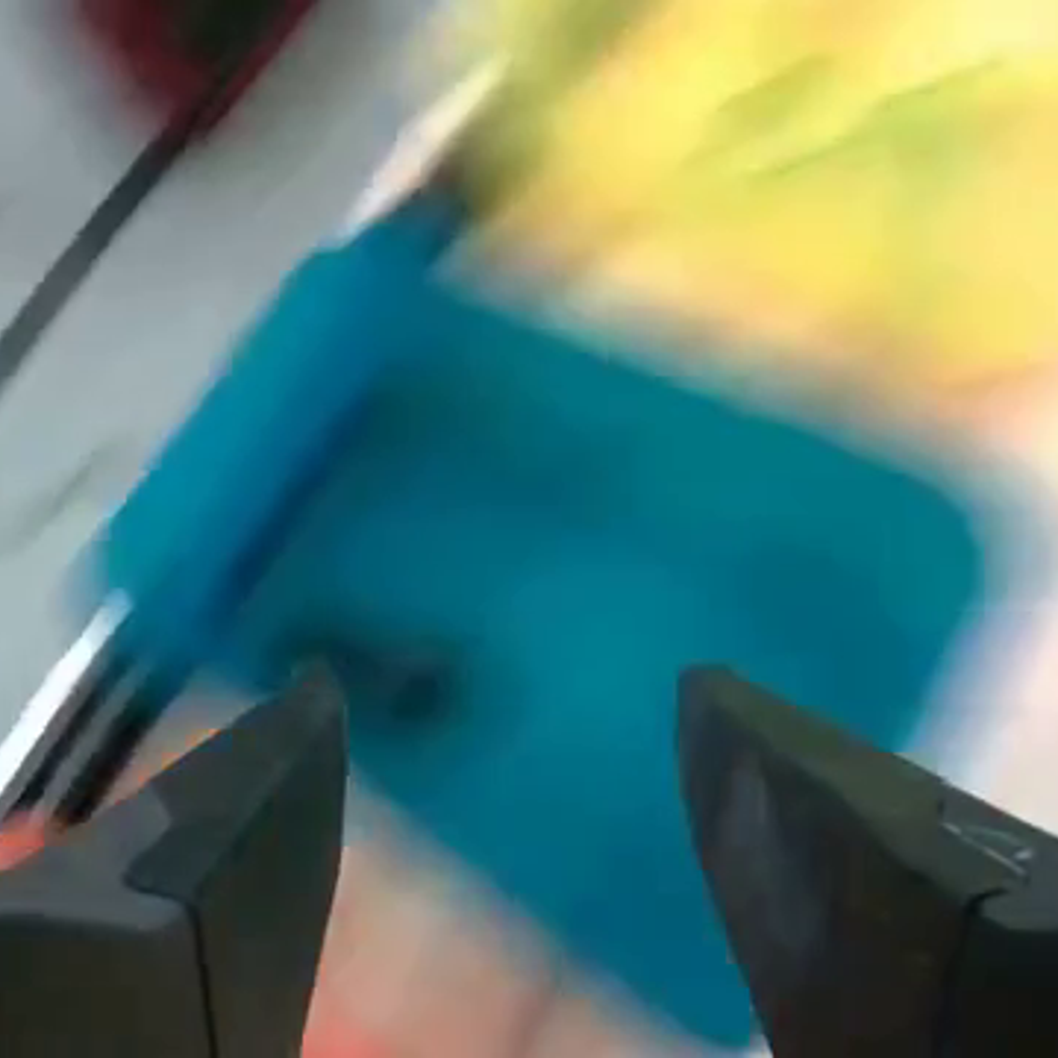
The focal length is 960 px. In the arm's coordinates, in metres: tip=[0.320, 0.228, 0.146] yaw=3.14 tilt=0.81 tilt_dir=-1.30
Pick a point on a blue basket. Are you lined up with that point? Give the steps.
Blue basket: at (601, 677)
Spot straight below the gripper: (632, 845)
Gap right in the image ≈ -0.005 m
Gap up in the image ≈ 0.044 m
Image right, in the arm's axes = (cos(yaw), sin(yaw)) = (cos(3.14), sin(3.14)) = (-1.000, 0.002)
Image up, in the arm's axes = (-sin(yaw), cos(yaw)) = (-0.002, -1.000)
Move = gap right * image right + gap up * image up = -0.005 * (-1.000, 0.002) + 0.044 * (-0.002, -1.000) = (0.005, -0.044) m
Goal = tip + move = (0.320, 0.228) + (0.005, -0.044) = (0.325, 0.184) m
Length of the move = sqrt(0.005^2 + (-0.044)^2) = 0.044 m
Lined up (within 0.02 m)? 0.044 >= 0.02, so no
